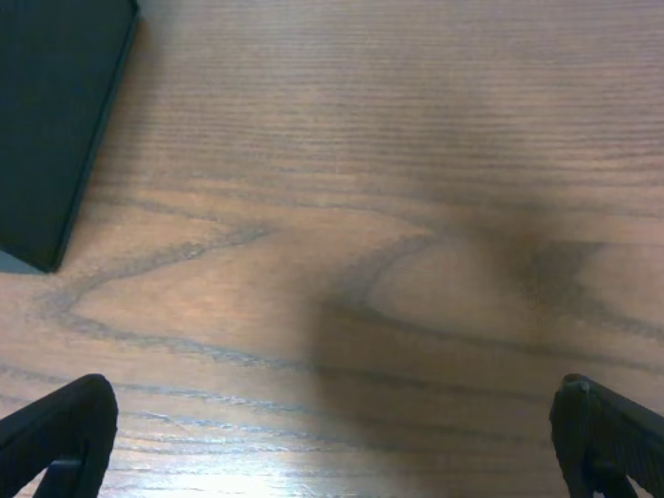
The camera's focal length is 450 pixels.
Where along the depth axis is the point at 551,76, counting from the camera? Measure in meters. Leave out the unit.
0.250
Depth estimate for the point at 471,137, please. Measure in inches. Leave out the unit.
9.4
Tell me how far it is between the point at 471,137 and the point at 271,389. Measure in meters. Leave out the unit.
0.162
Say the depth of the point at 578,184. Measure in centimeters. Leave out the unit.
22.5
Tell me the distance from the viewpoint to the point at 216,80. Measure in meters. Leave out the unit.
0.260
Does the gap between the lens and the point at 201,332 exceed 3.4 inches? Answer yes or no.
yes
